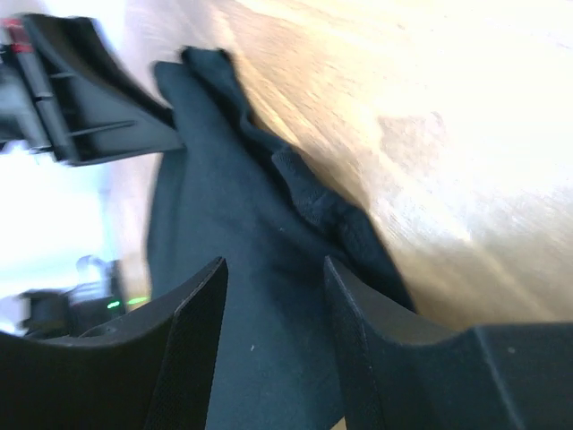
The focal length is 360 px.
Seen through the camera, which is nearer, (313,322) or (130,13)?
(313,322)

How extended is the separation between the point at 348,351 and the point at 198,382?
4.4cm

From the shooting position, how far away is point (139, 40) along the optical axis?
1.352 feet

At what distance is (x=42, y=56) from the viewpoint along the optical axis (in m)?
0.23

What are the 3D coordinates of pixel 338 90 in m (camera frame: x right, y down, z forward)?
(0.021, -0.053, 0.148)

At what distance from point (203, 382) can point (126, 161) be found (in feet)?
1.56

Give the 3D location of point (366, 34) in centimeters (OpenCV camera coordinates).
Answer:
(3.0, -7.0, 13.4)

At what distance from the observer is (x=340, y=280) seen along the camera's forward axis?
11.3cm

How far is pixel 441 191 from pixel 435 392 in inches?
3.10

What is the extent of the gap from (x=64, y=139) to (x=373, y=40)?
22.1 centimetres

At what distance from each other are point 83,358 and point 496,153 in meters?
0.11

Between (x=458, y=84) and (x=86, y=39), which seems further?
(x=86, y=39)

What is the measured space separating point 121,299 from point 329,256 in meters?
0.53

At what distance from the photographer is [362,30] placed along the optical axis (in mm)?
136

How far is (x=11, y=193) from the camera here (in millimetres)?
658

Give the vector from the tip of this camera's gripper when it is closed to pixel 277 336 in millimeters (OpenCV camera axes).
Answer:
(0, 40, 26)

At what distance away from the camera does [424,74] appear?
11.5 cm

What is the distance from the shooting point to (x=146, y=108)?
249mm

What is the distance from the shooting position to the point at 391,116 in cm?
12.7

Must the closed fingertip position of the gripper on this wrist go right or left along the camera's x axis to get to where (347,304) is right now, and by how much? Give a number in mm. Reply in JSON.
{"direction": "right", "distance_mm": 21}

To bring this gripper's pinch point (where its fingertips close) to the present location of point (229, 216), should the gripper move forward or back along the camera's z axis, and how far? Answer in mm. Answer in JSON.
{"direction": "forward", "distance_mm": 57}

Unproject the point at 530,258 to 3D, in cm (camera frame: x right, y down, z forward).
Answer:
(6.4, 1.1, 9.3)

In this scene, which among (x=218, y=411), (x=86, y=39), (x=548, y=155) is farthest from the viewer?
(x=86, y=39)

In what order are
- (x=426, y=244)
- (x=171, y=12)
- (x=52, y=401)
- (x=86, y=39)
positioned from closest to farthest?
(x=52, y=401) < (x=426, y=244) < (x=86, y=39) < (x=171, y=12)

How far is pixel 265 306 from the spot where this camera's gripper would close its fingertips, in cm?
4.2

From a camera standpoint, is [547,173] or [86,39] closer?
[547,173]

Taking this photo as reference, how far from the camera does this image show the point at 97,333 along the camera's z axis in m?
0.07
